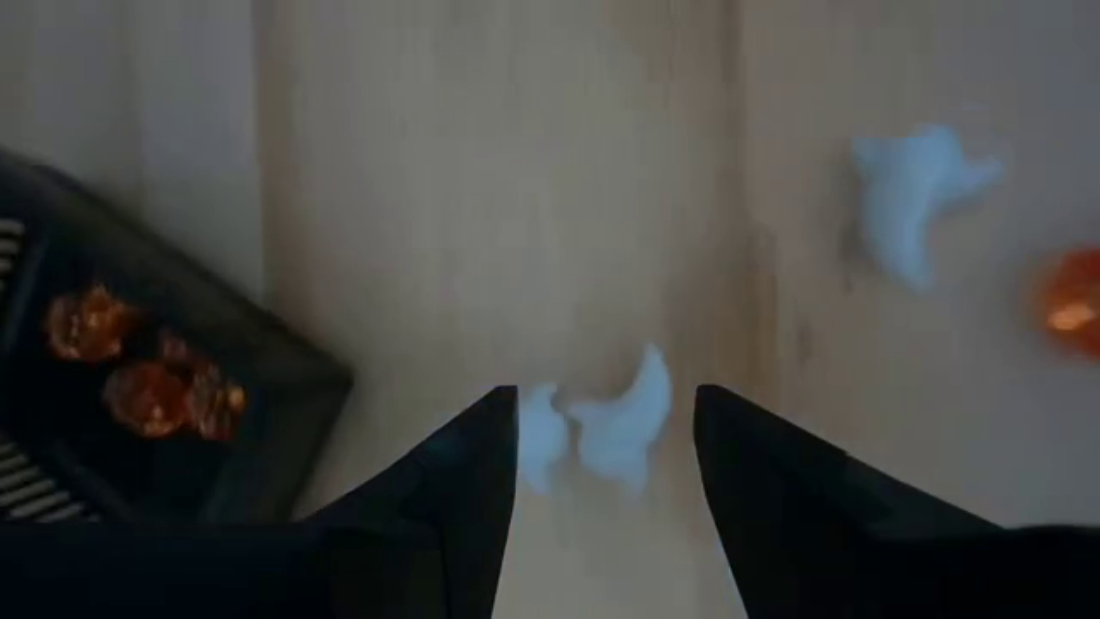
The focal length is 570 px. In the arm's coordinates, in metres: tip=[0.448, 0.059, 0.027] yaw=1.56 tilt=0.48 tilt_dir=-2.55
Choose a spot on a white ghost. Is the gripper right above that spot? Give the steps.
White ghost: at (628, 418)
Spot straight below the gripper: (629, 389)
Error right in the image ≈ 0.000 m
Error up in the image ≈ -0.007 m
Image right, in the arm's axes = (cos(yaw), sin(yaw)) = (cos(1.56), sin(1.56)) = (0.011, 1.000)
Image up, in the arm's axes = (-sin(yaw), cos(yaw)) = (-1.000, 0.011)
Move = error right × image right + error up × image up = 0.000 × (0.011, 1.000) + (-0.007) × (-1.000, 0.011) = (0.007, 0.000) m
New position = tip + move = (0.448, 0.059) + (0.007, 0.000) = (0.455, 0.059) m
Distance to move = √(0.007² + 0.000²) = 0.007 m
Lined up (within 0.02 m)? 0.007 < 0.02, so yes
